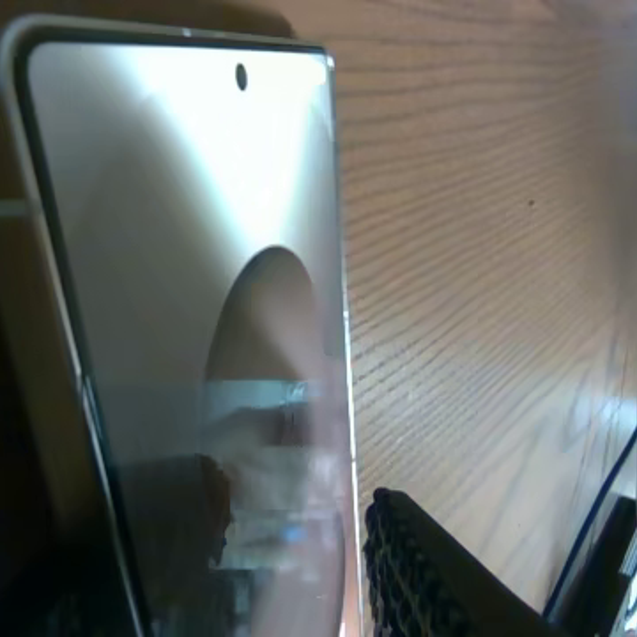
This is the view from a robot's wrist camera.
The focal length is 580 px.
Where along the depth axis is the phone near x=142, y=131, counting from the camera?
0.072 m.
Find the gripper displacement, left-right and up-down in the camera view, that aligns it with the phone near x=142, y=131.
0.013 m left, 0.062 m up.
